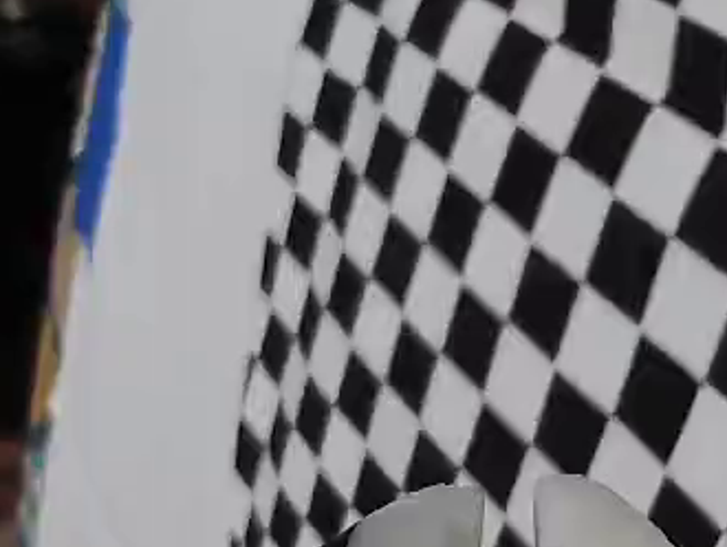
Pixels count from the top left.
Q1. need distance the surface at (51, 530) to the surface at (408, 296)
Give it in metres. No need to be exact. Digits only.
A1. 0.40

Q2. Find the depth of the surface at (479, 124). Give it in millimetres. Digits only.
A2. 287

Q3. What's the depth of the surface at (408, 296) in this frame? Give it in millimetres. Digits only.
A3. 312

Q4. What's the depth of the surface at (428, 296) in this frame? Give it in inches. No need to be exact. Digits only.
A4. 12

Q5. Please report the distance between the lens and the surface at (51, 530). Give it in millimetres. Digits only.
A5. 644

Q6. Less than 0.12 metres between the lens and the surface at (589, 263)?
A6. No

